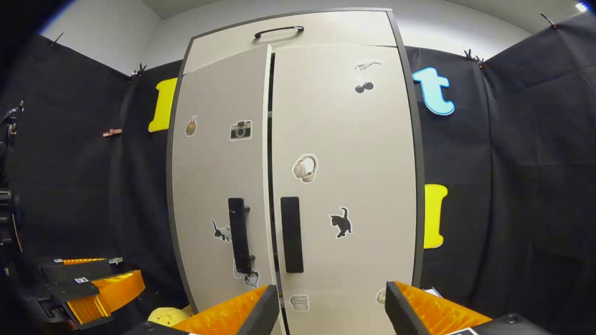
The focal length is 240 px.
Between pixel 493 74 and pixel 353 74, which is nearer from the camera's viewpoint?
pixel 353 74

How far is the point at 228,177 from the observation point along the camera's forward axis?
411 mm

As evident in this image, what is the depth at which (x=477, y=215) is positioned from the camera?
0.804m

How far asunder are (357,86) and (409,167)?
7.84 inches

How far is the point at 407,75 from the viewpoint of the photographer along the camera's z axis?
0.392 m

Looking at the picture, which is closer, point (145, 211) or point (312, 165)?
point (312, 165)

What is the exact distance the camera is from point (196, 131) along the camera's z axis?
44.8 cm

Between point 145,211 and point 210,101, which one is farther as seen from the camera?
point 145,211

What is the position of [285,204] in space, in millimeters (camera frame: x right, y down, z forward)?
(-23, 72, 398)

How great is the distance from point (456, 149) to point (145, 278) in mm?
1735

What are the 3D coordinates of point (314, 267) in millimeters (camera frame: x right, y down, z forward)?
(27, 209, 386)

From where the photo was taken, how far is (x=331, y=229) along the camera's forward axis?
38.8cm

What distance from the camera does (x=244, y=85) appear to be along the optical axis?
1.392ft

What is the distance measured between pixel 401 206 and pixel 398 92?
9.65 inches

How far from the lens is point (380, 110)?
39.3 centimetres

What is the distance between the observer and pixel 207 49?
489 millimetres

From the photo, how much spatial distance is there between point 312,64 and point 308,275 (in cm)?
47.0

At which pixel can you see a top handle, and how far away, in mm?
(278, 31), 461 mm
